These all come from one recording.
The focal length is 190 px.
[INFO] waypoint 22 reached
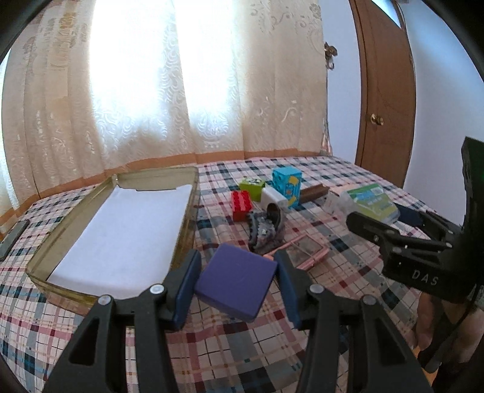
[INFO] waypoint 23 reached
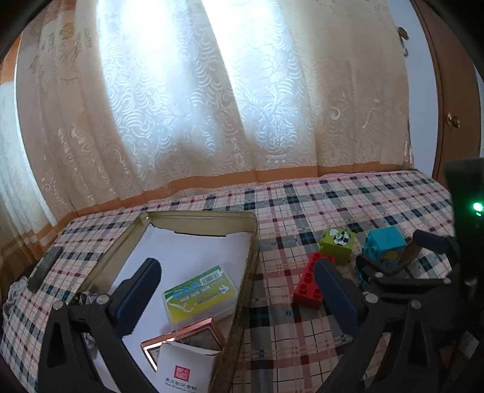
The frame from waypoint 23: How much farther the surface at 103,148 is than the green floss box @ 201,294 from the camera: 17.9 centimeters.
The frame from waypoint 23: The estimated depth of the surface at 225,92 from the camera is 29.8 centimeters.
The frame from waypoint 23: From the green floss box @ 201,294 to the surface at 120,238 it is 16.3 centimeters.
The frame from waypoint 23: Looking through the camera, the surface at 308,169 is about 40.2 centimeters away.
